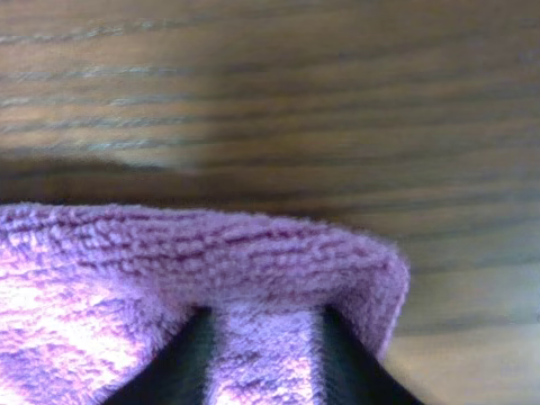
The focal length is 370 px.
Q1. What is the separation between the fingertips and the purple cloth at (55, 290)?
A1. 5.2 centimetres

